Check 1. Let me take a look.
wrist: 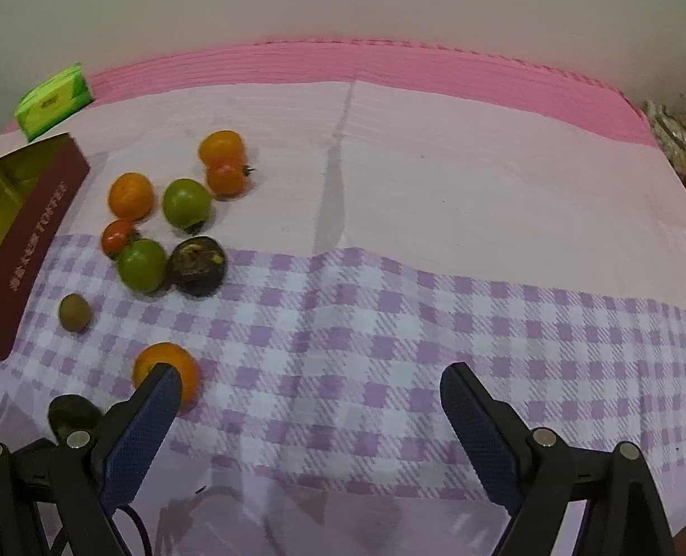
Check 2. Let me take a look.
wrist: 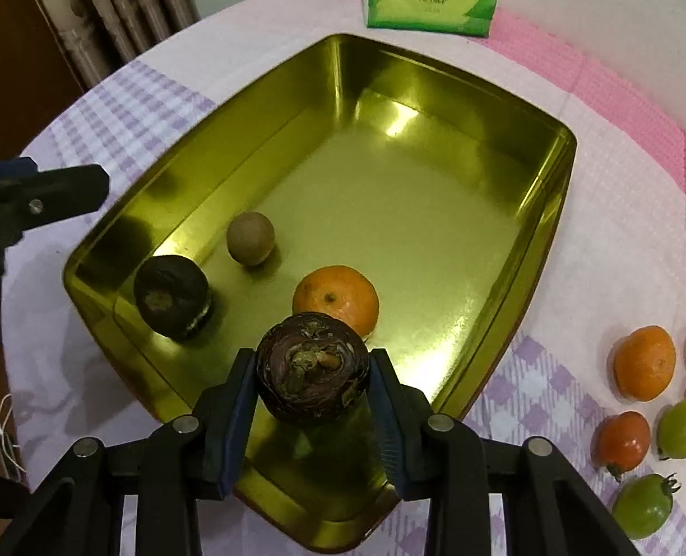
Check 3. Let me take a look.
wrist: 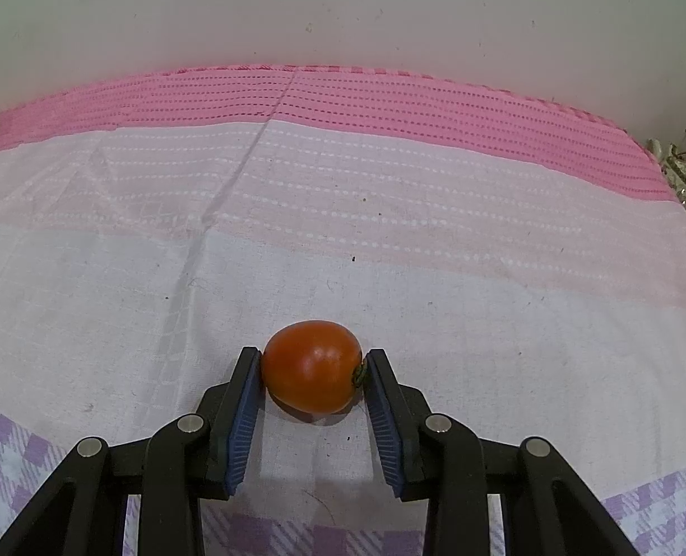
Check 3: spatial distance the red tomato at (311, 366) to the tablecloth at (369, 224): 97 mm
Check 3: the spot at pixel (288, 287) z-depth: 150 mm
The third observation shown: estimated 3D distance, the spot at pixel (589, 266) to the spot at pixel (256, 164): 223 mm
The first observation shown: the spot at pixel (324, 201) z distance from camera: 250 mm
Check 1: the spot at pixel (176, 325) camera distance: 197 mm
